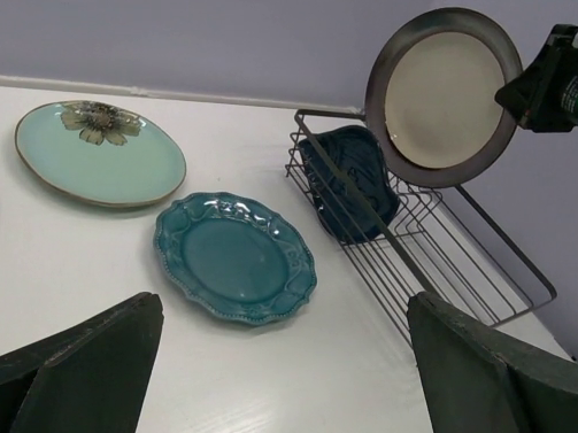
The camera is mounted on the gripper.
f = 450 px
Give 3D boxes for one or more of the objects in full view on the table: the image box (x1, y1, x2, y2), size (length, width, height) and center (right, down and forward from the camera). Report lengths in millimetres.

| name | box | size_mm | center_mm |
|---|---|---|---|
| teal scalloped plate | [154, 193, 317, 325] | [195, 184, 20] | [-62, 50, 551] |

